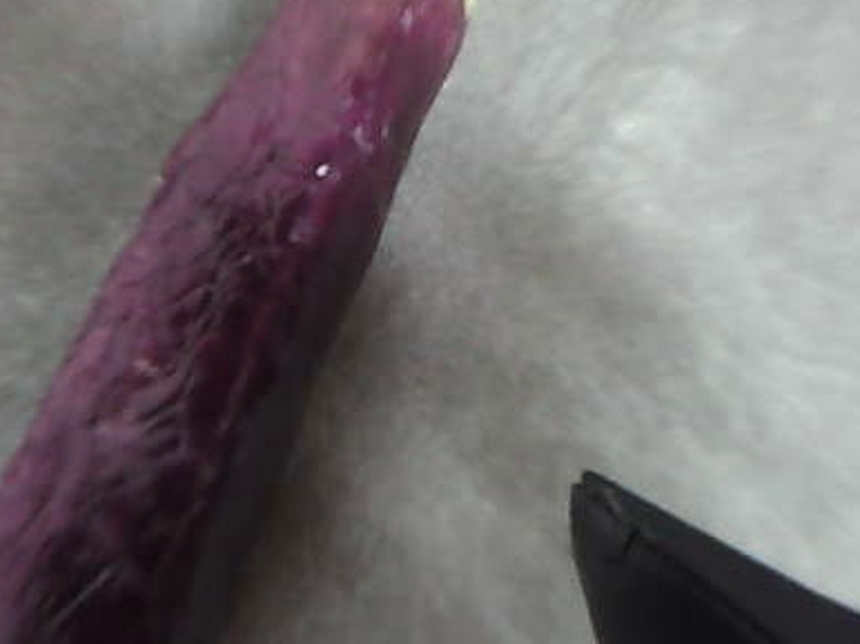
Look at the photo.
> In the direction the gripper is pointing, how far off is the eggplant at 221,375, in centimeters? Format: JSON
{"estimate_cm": 2.5}
